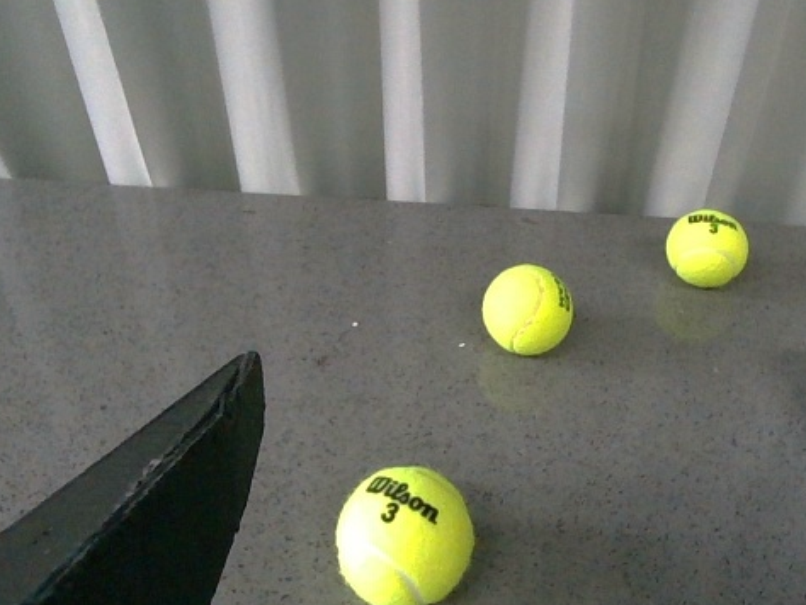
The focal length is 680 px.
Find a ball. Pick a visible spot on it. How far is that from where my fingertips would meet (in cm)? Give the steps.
Where the fingertips would meet: at (533, 382), depth ~ 10.2 cm
Ball: at (403, 534), depth ~ 31.2 cm
Forward = object depth - fingertip depth = 31.2 - 10.2 = 21.0 cm
Right of the fingertips ~ -4.1 cm
Down from the fingertips ~ 11.5 cm
Straight-line distance = sqrt(forward**2 + right**2 + down**2) = sqrt(21.0**2 + (-4.1)**2 + 11.5**2) = 24.3 cm
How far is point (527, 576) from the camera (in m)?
0.36
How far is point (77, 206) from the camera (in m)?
0.67
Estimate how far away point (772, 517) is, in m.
0.40
